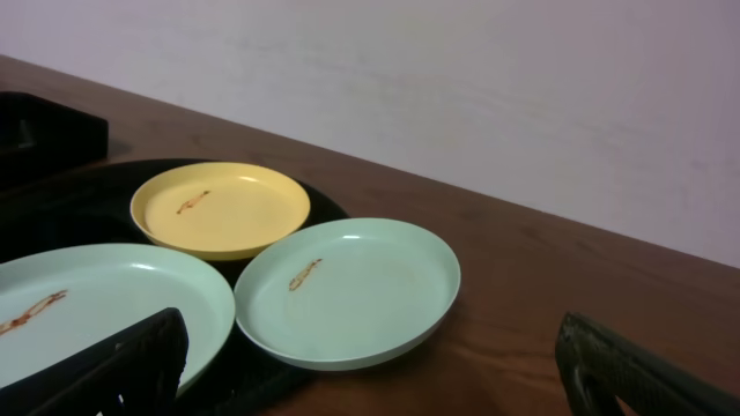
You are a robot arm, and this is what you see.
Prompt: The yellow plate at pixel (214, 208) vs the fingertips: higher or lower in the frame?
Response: Higher

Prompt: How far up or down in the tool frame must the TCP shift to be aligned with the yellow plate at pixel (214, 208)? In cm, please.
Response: 10.8 centimetres down

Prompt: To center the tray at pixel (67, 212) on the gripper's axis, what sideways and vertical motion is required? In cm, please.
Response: 30.9 centimetres left, 9.2 centimetres down

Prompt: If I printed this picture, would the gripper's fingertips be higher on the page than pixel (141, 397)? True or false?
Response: True

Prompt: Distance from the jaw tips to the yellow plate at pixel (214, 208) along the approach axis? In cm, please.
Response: 31.4 centimetres

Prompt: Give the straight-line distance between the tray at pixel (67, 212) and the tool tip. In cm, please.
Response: 42.1 centimetres

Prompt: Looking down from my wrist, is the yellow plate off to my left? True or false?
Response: True

